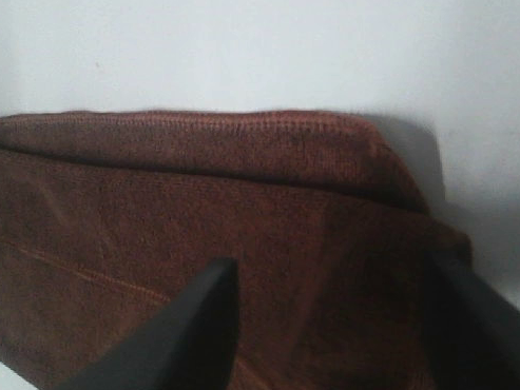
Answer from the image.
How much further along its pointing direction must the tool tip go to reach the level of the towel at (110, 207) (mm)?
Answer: 86 mm
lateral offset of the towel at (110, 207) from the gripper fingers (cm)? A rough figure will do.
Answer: 8 cm left
